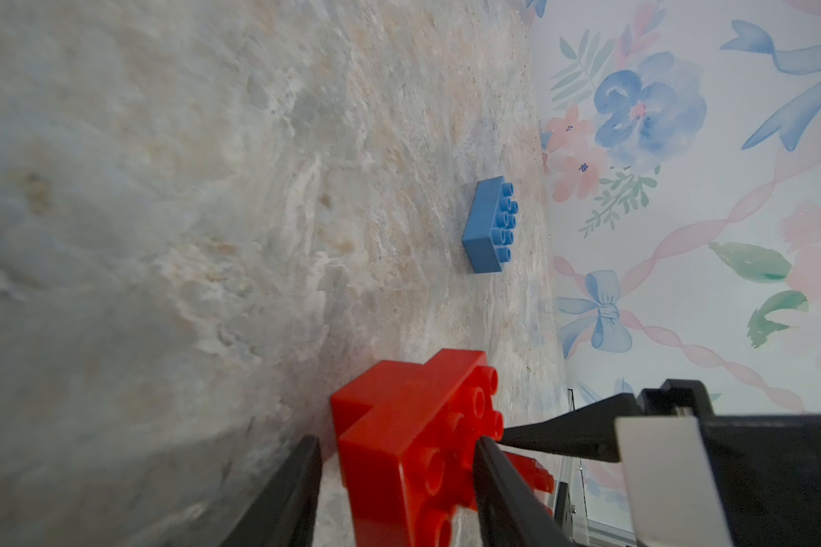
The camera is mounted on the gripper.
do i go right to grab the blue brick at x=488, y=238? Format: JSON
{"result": true}

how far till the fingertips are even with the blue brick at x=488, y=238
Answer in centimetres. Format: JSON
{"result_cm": 12.7}

